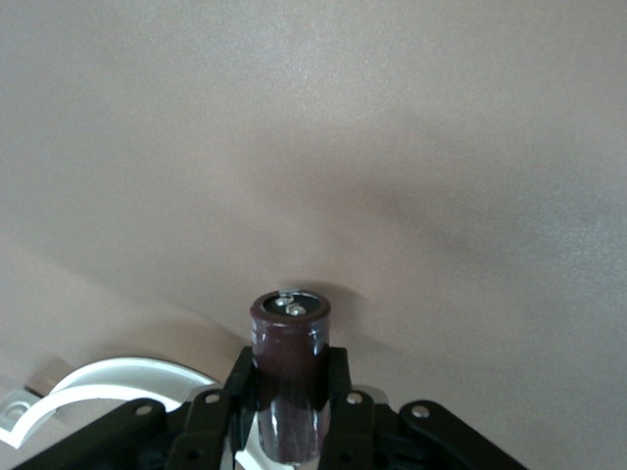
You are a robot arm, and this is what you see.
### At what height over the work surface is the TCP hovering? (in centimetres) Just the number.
2.0

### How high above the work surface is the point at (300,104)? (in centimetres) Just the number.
0.0

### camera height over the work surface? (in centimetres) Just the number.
15.6

